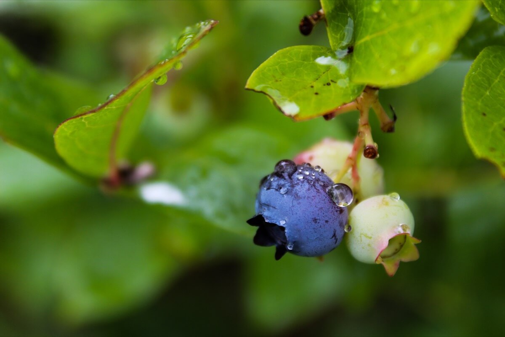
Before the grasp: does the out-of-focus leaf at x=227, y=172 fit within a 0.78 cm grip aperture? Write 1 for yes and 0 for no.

0

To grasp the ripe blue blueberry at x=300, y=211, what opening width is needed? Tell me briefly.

Somewhere near 1.2 cm.

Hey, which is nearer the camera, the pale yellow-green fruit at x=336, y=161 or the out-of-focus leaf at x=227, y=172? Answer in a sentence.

The closer one is the pale yellow-green fruit.

